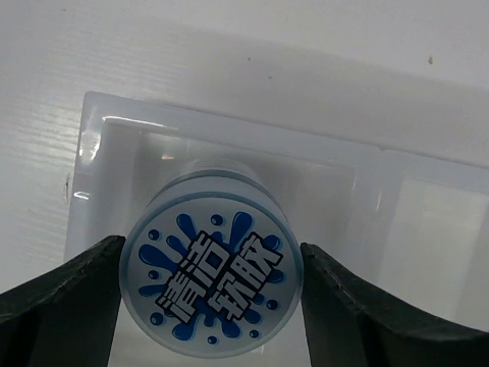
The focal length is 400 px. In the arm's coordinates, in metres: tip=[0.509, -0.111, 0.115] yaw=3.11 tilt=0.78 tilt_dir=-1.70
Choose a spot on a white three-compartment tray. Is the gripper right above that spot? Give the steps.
White three-compartment tray: at (450, 237)
Going straight down, the gripper lands at: (211, 250)
Gap right in the picture ≈ 0.155 m
Gap up in the picture ≈ -0.012 m (measured in the arm's xy plane; from this camera angle, the point appears above the landing spot)
Picture right, in the arm's axes = (cos(yaw), sin(yaw)) = (cos(3.11), sin(3.11)) = (-1.000, 0.032)
Picture up, in the arm's axes = (-sin(yaw), cos(yaw)) = (-0.032, -1.000)
Move = gap right × picture right + gap up × picture up = 0.155 × (-1.000, 0.032) + (-0.012) × (-0.032, -1.000) = (-0.155, 0.017) m
Goal = tip + move = (0.509, -0.111) + (-0.155, 0.017) = (0.354, -0.094) m
Length of the move = √((-0.155)² + 0.017²) = 0.156 m
Lined up (within 0.02 m)? 0.156 ≥ 0.02, so no
